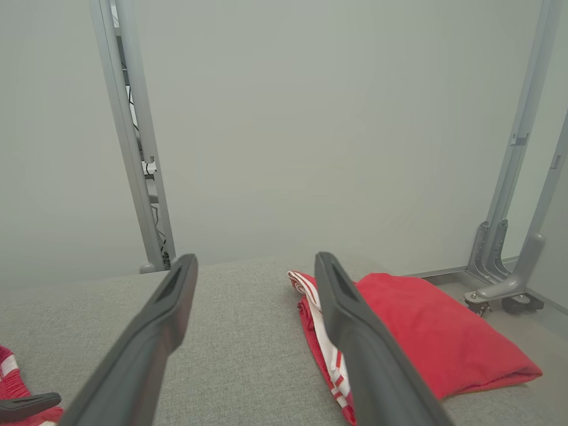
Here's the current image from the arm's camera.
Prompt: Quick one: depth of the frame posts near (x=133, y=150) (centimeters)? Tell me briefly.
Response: I'd estimate 61.9 cm.

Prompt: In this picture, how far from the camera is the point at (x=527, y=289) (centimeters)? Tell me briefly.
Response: Estimated at 88.4 cm.

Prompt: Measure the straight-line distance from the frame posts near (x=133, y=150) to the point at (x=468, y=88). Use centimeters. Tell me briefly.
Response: Around 86.9 cm, point to point.

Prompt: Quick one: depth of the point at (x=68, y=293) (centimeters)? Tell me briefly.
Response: That's 36.8 cm.

